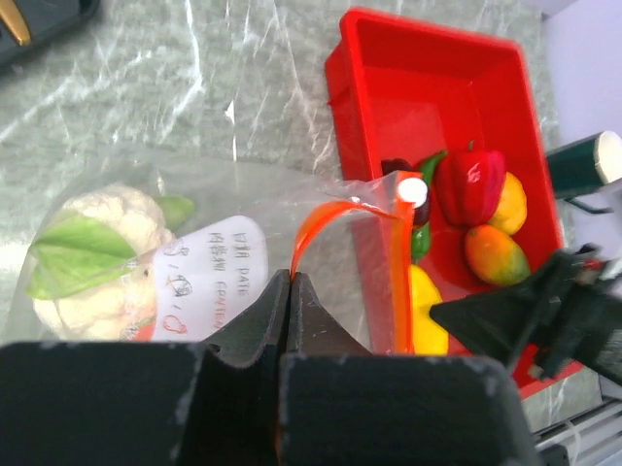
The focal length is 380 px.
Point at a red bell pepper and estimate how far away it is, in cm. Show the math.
Location: (469, 179)
Edges: (457, 225), (477, 148)
Apparent size = √((477 - 457)² + (225 - 148)²) = 80 px
True size ≈ 9.8 cm
Depth = focal length × true size / apparent size = 380 × 9.8 / 80 = 46.6 cm
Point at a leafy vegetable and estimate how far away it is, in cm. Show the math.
Location: (81, 254)
Edges: (41, 298), (106, 226)
Apparent size = √((106 - 41)² + (298 - 226)²) = 97 px
True size ≈ 6.1 cm
Depth = focal length × true size / apparent size = 380 × 6.1 / 97 = 23.9 cm
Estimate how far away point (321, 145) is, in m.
0.43
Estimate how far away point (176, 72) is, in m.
0.37
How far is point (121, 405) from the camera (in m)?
0.03
